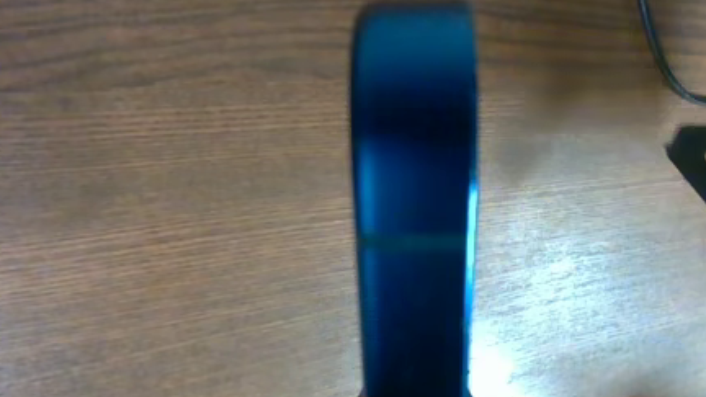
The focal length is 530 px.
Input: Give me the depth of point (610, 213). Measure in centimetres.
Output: 29.9 centimetres
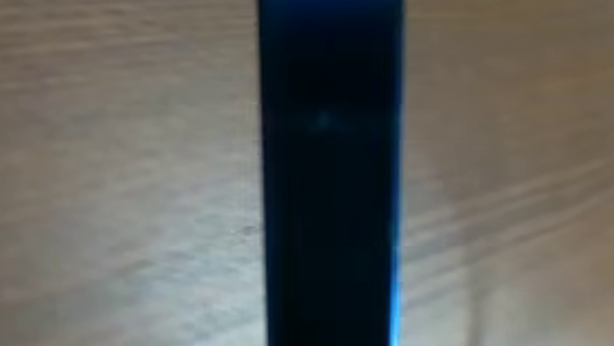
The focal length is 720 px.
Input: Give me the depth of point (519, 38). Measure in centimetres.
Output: 26.7 centimetres
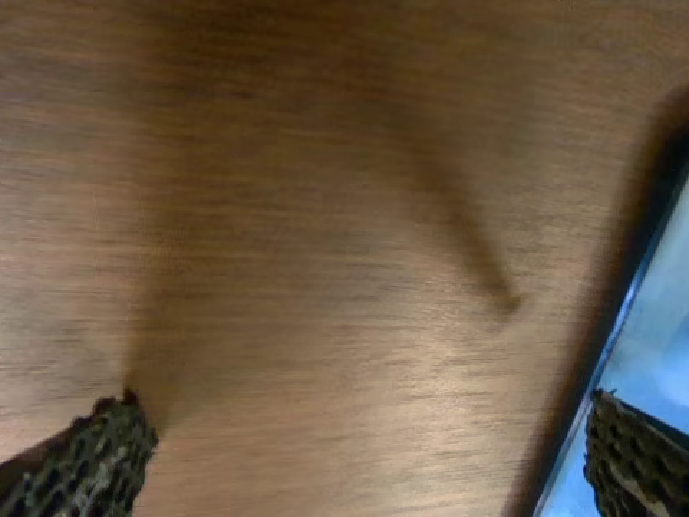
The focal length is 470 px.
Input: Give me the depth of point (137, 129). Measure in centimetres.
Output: 7.3 centimetres
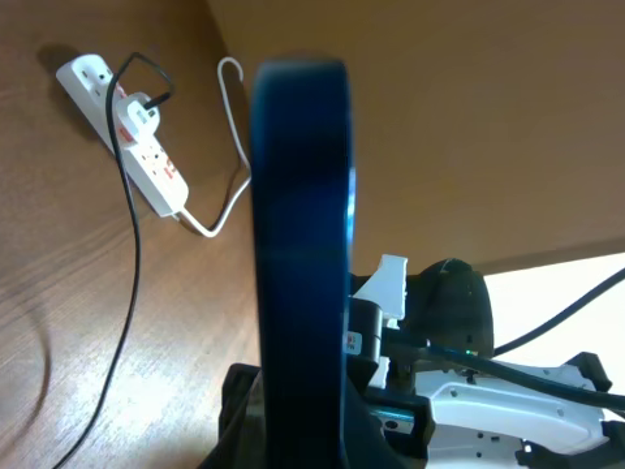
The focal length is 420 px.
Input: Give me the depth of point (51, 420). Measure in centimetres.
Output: 35.6 centimetres
